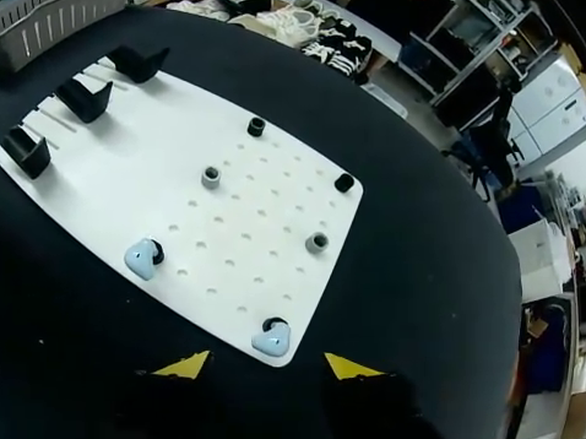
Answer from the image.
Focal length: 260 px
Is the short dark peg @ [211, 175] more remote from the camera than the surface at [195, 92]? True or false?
false
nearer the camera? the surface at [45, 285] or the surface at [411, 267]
surface at [45, 285]
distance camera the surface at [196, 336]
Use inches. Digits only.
5
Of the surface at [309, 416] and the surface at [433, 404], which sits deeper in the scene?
surface at [433, 404]
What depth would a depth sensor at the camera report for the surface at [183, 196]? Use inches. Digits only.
6
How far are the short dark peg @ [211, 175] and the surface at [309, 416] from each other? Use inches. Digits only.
7
